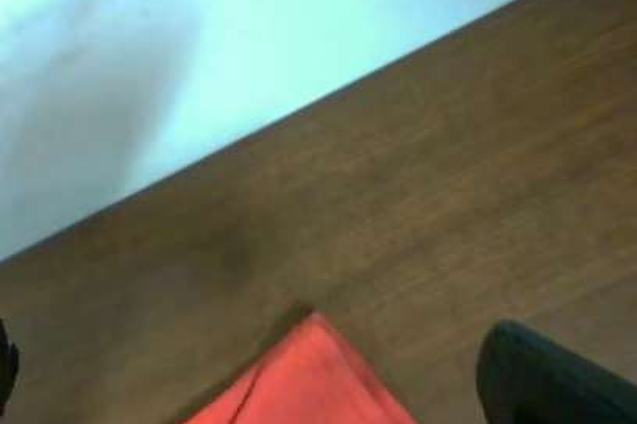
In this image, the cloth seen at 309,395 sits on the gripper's right.
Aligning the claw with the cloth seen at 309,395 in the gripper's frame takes 28 mm right and 116 mm down.
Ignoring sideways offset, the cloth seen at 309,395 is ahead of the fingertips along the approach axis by 88 mm.
